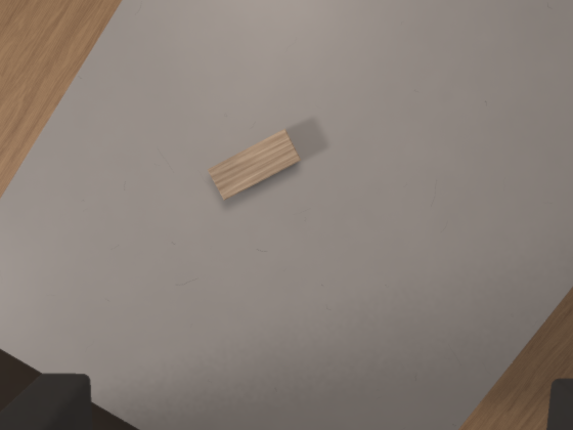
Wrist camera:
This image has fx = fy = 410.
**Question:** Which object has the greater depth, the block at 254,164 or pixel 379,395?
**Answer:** The farther one is pixel 379,395.

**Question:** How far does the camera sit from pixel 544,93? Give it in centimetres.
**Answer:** That's 37.8 centimeters.

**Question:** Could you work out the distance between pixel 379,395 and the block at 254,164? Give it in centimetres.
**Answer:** Around 26.7 centimeters, point to point.

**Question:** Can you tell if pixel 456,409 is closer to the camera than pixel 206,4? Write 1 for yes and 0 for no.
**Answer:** 0

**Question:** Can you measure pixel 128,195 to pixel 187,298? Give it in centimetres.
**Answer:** It comes to 11.3 centimeters.

